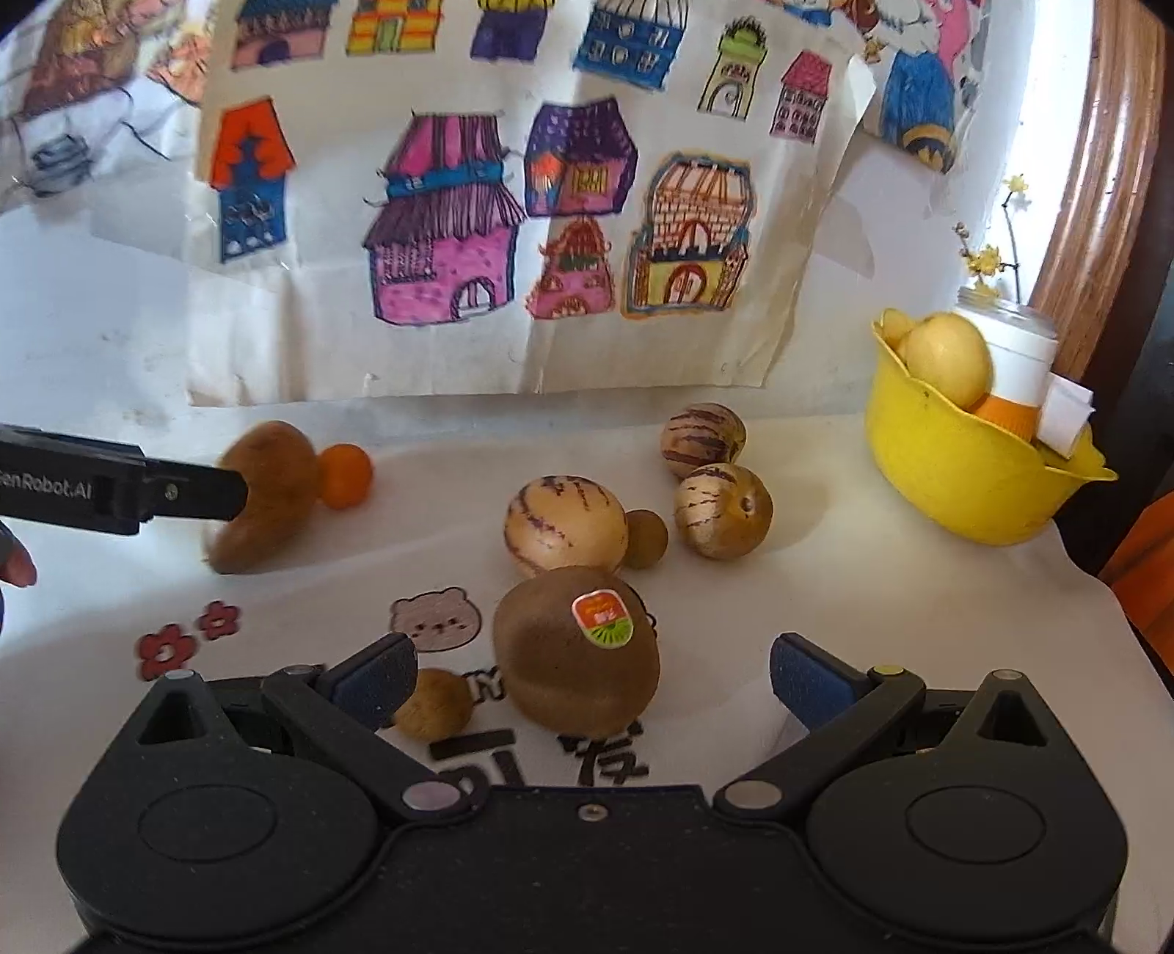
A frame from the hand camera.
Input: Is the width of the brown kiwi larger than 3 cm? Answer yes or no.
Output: Yes.
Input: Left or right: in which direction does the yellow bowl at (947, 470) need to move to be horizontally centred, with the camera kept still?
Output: Left.
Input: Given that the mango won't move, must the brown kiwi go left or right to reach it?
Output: Left.
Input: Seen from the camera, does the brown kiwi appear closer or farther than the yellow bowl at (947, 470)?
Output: Closer.
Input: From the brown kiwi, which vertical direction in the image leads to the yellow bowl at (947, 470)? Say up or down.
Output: Up.
